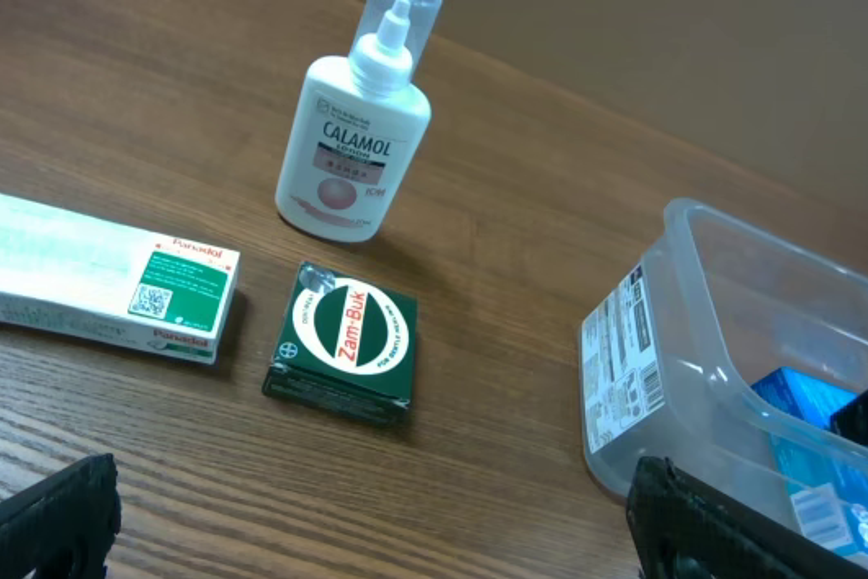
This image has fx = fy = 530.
To put the blue box at (x=863, y=499) dead centre, is aiming the camera a bit more to the right the correct fix?
(1) yes (2) no
Answer:
1
Tapping the white-and-green carton at (x=13, y=260) on its left edge sends it which way, away from the centre or toward the centre of the image?
(1) away from the centre (2) toward the centre
Answer:
2
